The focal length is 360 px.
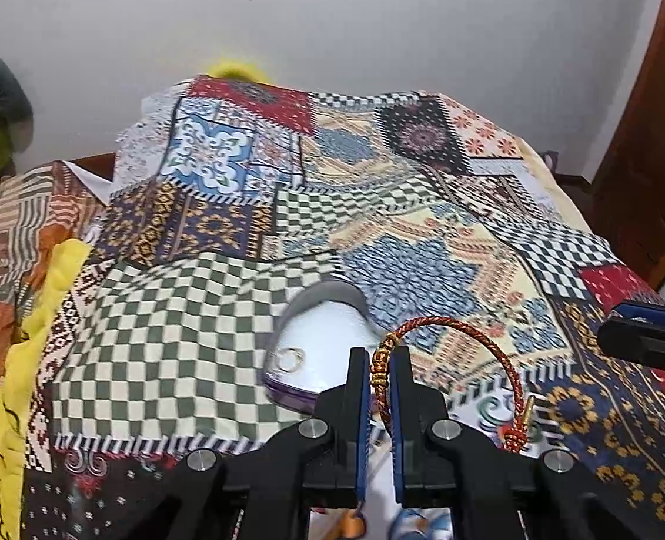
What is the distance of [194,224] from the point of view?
40.5 cm

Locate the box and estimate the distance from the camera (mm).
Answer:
(317,348), 253 mm

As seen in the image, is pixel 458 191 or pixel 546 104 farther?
pixel 546 104

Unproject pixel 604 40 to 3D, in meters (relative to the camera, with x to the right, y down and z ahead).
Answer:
(1.375, -1.232, 1.201)

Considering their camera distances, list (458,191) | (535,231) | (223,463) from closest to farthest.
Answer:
1. (223,463)
2. (535,231)
3. (458,191)

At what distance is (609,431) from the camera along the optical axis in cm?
17.6

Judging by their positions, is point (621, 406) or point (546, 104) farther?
point (546, 104)

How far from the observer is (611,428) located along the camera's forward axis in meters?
0.178

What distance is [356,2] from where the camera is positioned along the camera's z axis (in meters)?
1.056

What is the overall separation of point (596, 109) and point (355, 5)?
1510 millimetres

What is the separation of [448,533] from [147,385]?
0.722 feet

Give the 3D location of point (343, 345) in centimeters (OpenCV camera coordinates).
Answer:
(0.7, 5.4, 25.4)

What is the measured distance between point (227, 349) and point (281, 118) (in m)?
0.472

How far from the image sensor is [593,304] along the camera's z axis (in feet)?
0.978

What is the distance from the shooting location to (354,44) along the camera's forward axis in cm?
118.4

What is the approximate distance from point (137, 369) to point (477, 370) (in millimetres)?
249

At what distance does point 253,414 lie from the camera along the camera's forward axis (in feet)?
0.766

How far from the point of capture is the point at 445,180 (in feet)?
1.570

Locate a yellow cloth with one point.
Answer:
[17, 359]
